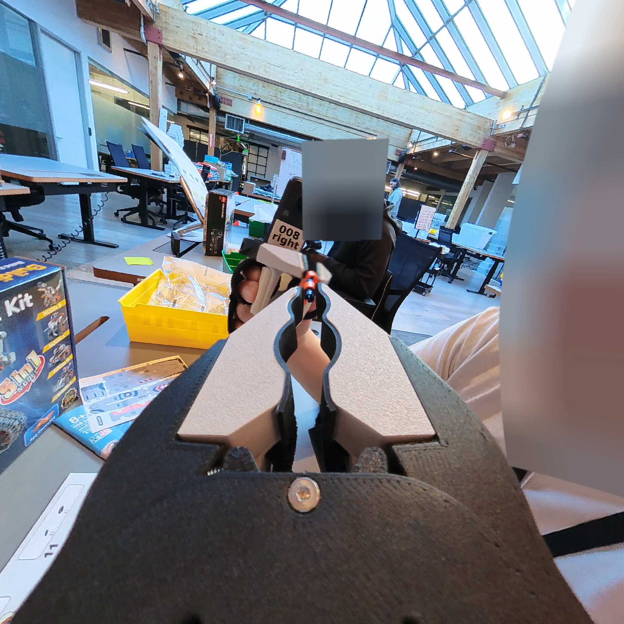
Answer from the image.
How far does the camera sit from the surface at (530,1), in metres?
4.153 metres.
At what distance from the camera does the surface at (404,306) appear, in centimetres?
347.7 centimetres.
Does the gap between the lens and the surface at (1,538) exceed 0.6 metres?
No.
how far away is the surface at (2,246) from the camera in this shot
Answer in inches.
65.0 inches.
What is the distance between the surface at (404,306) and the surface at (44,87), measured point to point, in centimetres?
679.0 centimetres.
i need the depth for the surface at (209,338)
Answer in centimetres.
59.2 centimetres.
